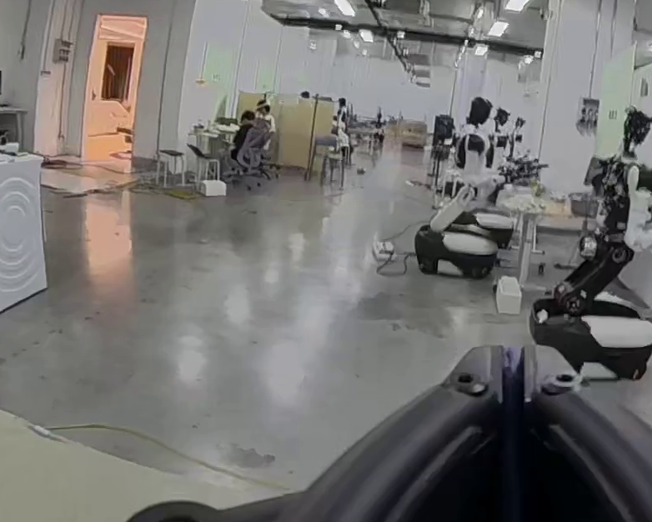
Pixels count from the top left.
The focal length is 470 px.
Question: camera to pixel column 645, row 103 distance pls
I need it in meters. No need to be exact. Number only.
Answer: 3.17

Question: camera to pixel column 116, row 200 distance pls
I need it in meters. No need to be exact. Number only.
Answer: 5.54

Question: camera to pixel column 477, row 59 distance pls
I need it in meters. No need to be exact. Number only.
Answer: 6.39

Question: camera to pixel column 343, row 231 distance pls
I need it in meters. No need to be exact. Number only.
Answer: 5.23

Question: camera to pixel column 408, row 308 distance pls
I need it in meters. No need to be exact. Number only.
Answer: 3.42

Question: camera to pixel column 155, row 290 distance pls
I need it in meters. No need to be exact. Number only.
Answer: 3.41

